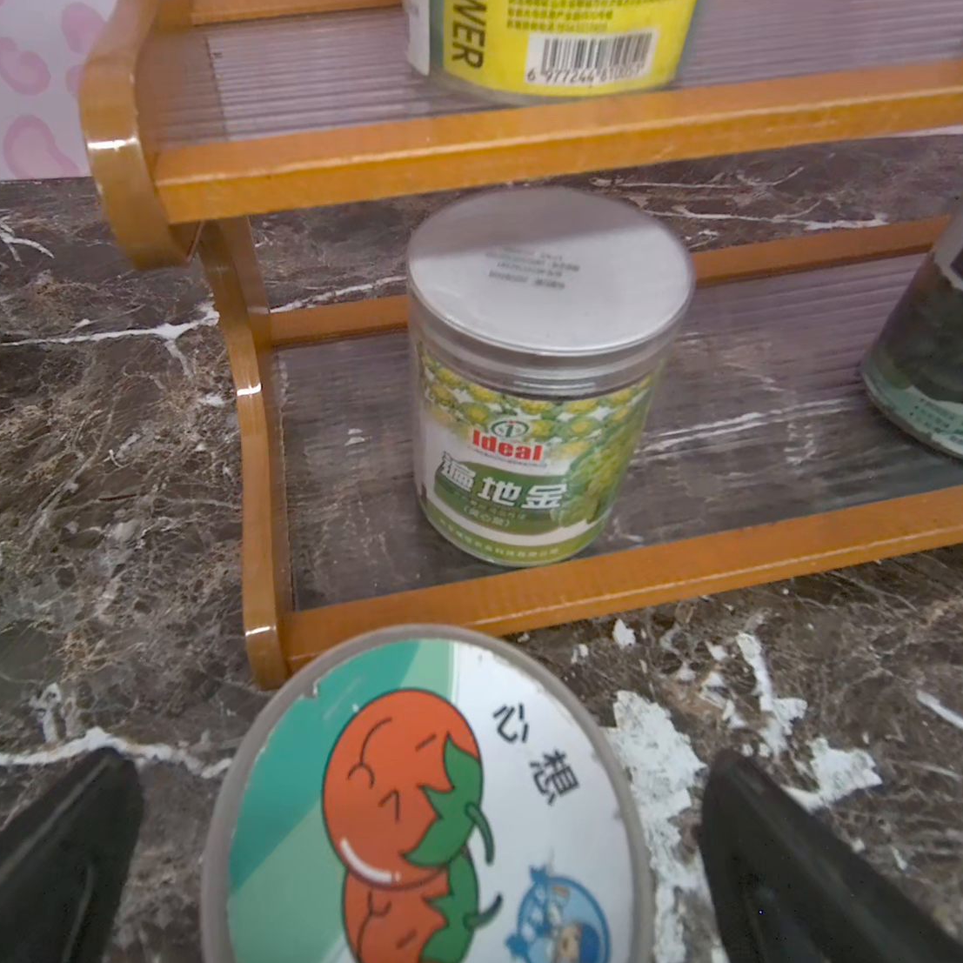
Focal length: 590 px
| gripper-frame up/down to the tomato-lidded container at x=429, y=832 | down: 22 mm |
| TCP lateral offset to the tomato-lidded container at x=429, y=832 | right: 3 mm |
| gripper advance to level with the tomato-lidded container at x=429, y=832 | 5 mm |
